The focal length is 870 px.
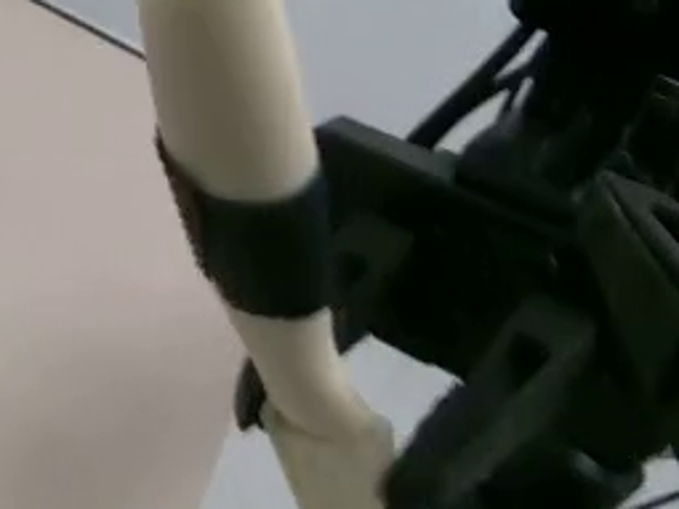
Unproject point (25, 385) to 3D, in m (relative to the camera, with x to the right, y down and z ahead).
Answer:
(-0.195, 0.081, 0.513)

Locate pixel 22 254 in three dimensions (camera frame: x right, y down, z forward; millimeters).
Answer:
(-233, 0, 608)

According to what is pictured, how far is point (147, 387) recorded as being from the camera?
1.873ft

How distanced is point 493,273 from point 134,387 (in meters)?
0.374

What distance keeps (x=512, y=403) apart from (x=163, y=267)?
0.521 m

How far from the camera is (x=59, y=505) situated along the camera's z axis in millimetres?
460

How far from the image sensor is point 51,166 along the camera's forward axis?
2.364ft

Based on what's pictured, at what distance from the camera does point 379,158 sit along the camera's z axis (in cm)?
24.7

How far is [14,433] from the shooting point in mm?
480

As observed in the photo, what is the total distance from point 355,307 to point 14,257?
432mm

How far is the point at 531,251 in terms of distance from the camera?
0.778 ft

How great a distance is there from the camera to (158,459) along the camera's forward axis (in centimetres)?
52.6

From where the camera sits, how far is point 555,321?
22.0cm

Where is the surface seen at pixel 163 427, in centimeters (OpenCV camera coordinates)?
(-11.5, 11.2, 55.0)

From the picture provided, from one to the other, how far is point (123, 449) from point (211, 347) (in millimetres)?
140

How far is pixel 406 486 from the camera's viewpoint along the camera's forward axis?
18.4 centimetres
